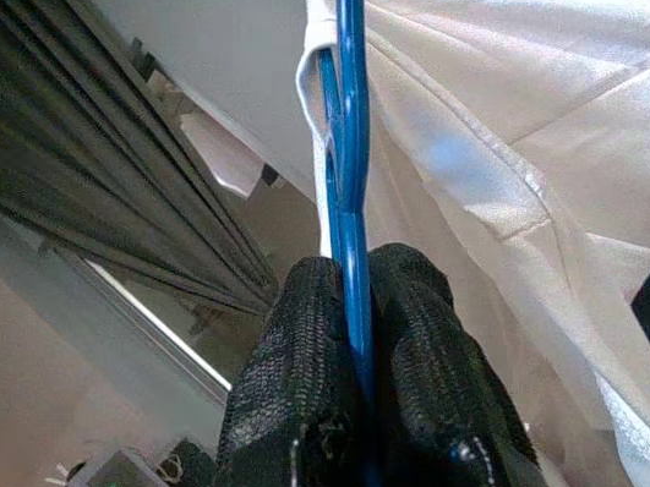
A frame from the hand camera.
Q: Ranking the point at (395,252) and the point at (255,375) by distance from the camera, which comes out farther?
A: point at (395,252)
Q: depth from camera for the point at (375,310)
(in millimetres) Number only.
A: 78
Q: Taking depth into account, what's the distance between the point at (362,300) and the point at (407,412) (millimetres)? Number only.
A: 19
